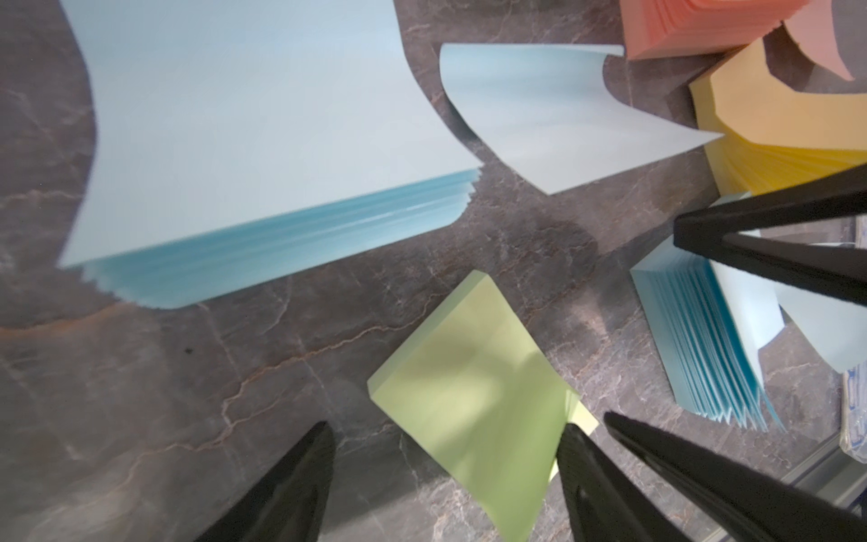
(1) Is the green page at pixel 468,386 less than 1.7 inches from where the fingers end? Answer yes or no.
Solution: yes
